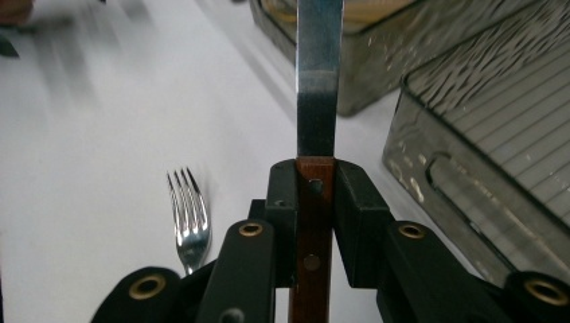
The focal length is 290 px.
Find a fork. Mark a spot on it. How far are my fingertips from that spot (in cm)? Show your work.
Where the fingertips would meet: at (307, 178), depth: about 11.2 cm
Fork: at (192, 228), depth: about 19.7 cm
Forward = object depth - fingertip depth = 19.7 - 11.2 = 8.5 cm
Right of the fingertips: about -7.1 cm
Down from the fingertips: about 3.8 cm
Distance = sqrt(forward^2 + right^2 + down^2) = sqrt(8.5^2 + (-7.1)^2 + 3.8^2) = 11.7 cm
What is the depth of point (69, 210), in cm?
21.9
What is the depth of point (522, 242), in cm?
11.8
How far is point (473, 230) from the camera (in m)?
0.145
